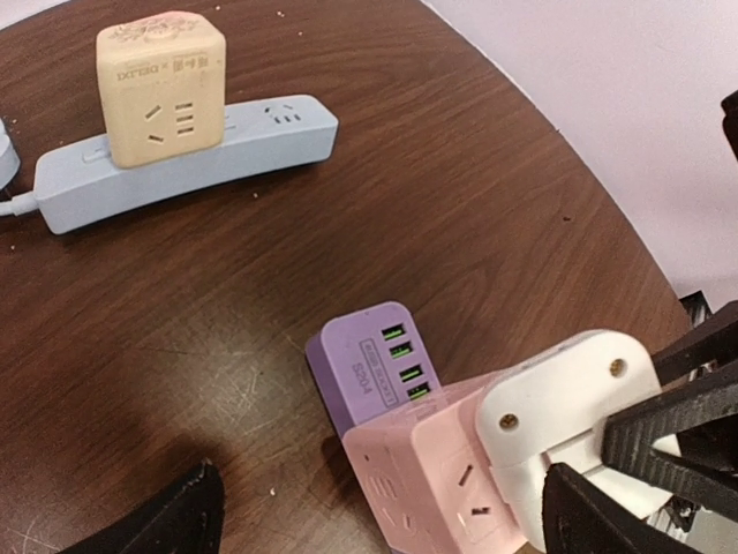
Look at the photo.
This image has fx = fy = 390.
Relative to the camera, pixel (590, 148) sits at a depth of 0.397 m.
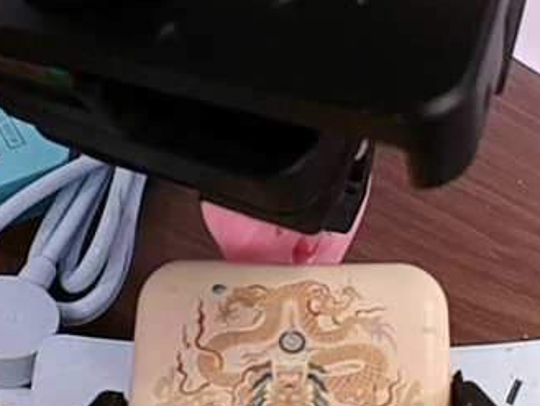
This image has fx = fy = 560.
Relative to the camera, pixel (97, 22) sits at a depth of 0.059 m.
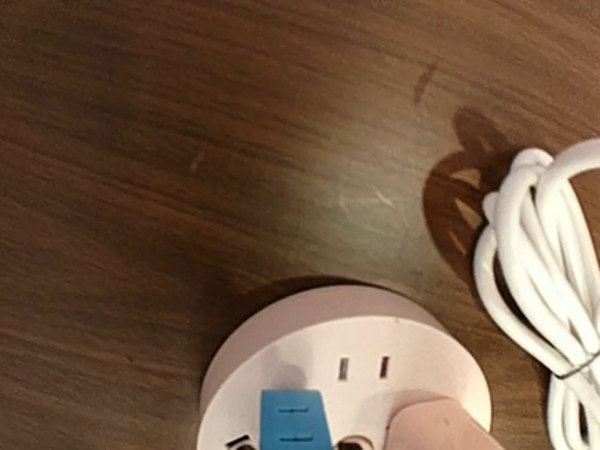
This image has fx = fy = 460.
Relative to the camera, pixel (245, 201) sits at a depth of 0.149 m.
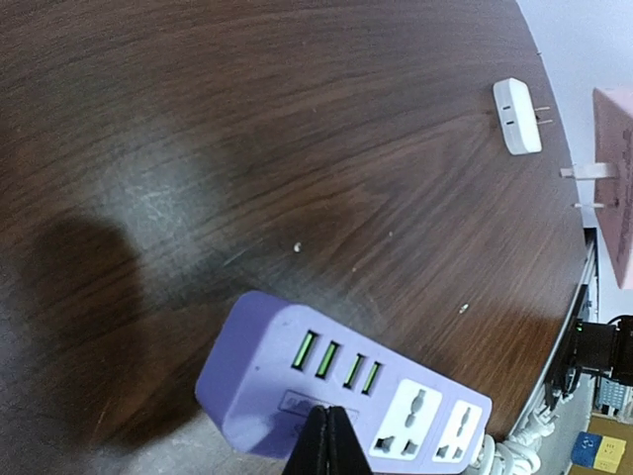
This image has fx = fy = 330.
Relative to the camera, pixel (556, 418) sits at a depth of 0.278 m.
